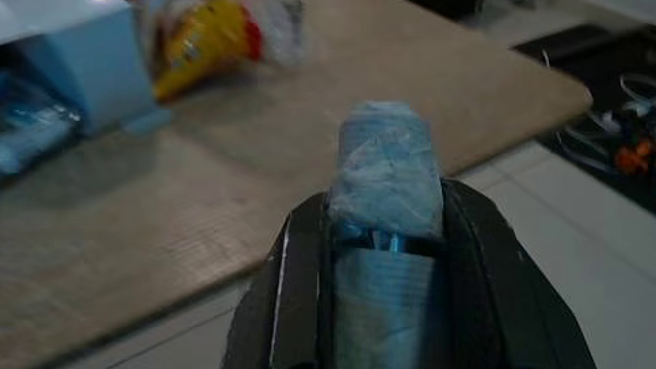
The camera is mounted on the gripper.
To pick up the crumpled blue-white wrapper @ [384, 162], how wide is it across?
That'd be about 0.7in.
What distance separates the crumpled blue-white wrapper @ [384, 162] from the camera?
It's about 3.9in away.
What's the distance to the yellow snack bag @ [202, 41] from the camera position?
It's about 14.3in away.
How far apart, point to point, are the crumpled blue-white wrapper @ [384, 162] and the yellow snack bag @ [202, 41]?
roughly 11.4in
